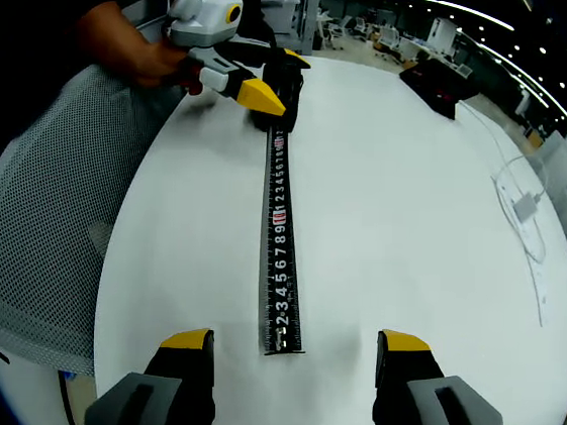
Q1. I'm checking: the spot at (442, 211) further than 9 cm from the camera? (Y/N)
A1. Y

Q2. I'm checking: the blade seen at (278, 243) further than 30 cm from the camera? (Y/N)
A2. N

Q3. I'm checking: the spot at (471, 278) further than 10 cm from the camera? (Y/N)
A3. Y

